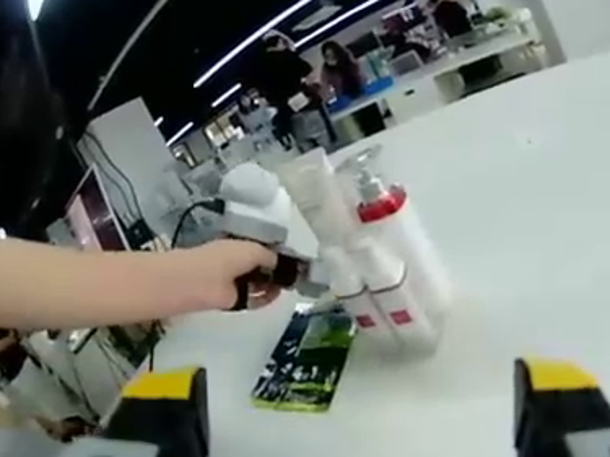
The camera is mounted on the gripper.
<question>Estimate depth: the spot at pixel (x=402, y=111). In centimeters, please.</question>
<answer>225.1</answer>
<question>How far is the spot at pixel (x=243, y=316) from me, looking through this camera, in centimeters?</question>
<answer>53.1</answer>
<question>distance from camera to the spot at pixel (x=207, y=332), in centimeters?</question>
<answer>55.4</answer>
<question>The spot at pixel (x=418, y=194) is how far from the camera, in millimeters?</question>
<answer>552</answer>
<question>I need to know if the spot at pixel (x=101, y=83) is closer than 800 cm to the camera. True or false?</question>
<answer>True</answer>
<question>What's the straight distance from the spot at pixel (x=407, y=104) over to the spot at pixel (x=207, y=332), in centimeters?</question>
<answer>214.7</answer>
